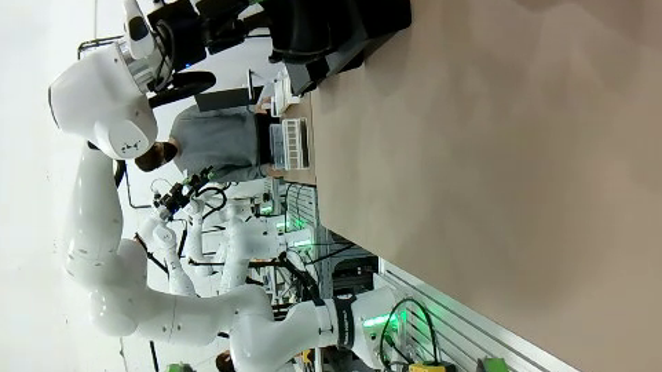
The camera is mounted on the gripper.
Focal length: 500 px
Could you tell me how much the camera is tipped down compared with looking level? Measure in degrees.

12

